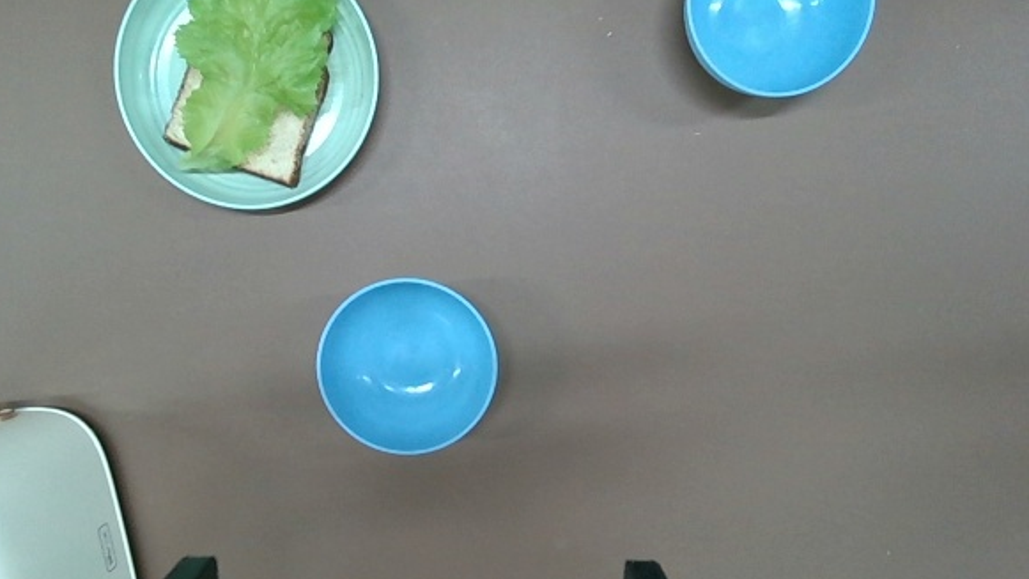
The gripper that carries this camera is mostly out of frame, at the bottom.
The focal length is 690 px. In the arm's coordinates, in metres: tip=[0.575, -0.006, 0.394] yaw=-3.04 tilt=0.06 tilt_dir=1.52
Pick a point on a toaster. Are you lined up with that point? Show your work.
Toaster: at (15, 572)
Spot straight below the gripper: (459, 323)
Offset right in the image ≈ -0.287 m
Offset up in the image ≈ -0.136 m
Image right, in the arm's axes = (cos(yaw), sin(yaw)) = (cos(-3.04), sin(-3.04)) = (-0.995, -0.101)
Image up, in the arm's axes = (-sin(yaw), cos(yaw)) = (0.101, -0.995)
Move = offset right × image right + offset up × image up = -0.287 × (-0.995, -0.101) + (-0.136) × (0.101, -0.995) = (0.272, 0.164) m
Goal = tip + move = (0.575, -0.006) + (0.272, 0.164) = (0.847, 0.158) m
Length of the move = √(0.272² + 0.164²) = 0.318 m
Lined up (within 0.02 m)? 0.318 ≥ 0.02, so no
